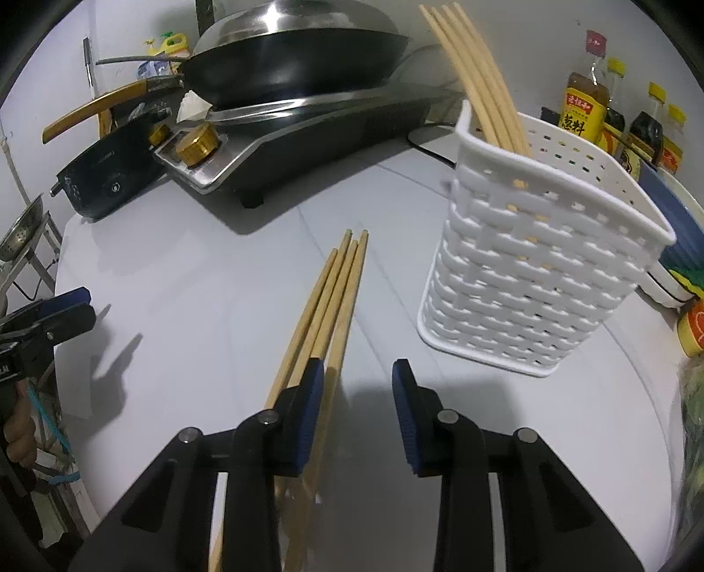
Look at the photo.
Using depth, how far is the white woven basket located at [528, 273] from point [317, 91]? Answer: 10.9 inches
Please tell me the depth of the white woven basket located at [528, 273] as seen from the camera. Answer: 3.4 inches
what is distance of point [485, 232] to the camera Answer: 3.3 inches
For this image, determine the depth of point [317, 91]. Answer: 9.1 inches
